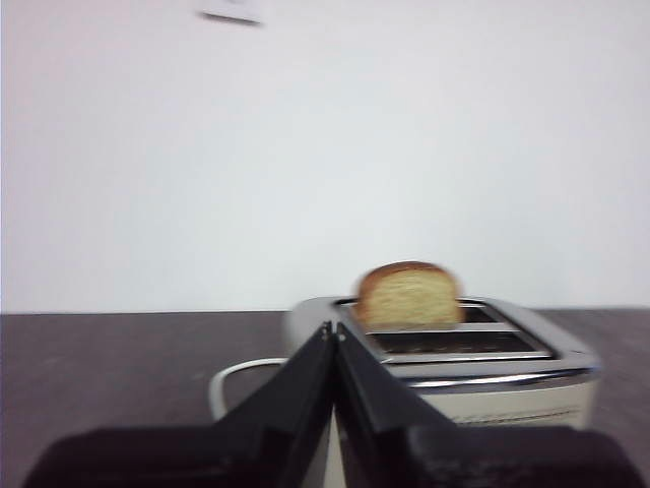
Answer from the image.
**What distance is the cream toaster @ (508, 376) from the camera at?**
around 33.6 cm

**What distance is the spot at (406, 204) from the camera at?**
around 83.4 cm

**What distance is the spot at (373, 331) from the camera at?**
around 38.2 cm

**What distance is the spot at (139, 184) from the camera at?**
around 70.8 cm

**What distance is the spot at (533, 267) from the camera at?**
around 95.3 cm

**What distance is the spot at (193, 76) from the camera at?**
around 68.6 cm

